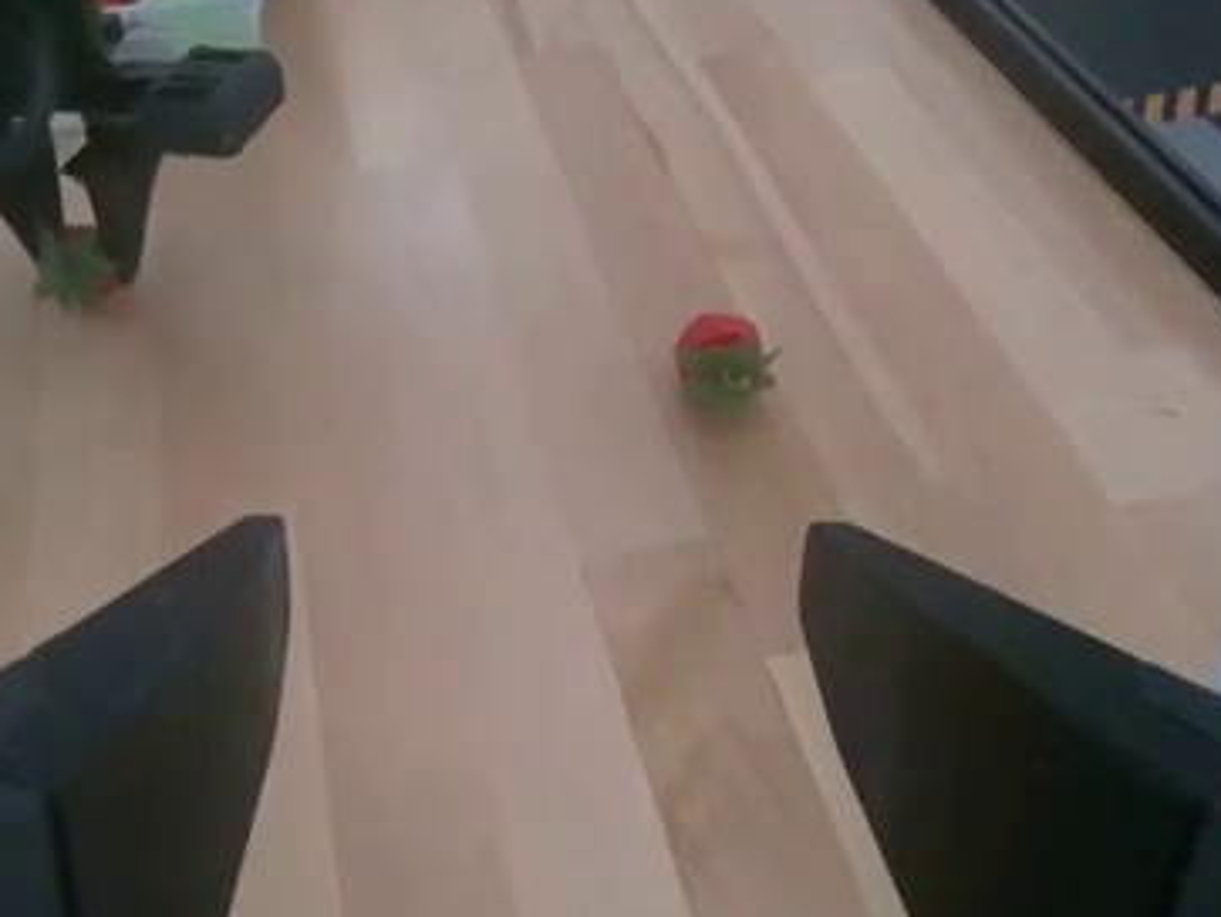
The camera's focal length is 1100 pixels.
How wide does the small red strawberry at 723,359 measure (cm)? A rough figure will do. 3
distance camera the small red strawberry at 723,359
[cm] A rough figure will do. 41
